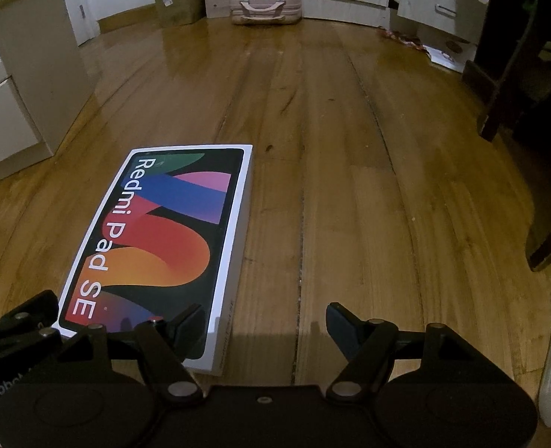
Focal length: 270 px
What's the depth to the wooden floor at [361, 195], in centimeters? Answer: around 34.9 cm
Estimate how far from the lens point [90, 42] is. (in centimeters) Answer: around 110.4 cm
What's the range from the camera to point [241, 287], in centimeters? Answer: around 27.1 cm
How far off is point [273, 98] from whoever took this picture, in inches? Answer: around 19.5 in
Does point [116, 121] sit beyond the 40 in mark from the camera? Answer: no
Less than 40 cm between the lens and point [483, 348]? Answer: yes
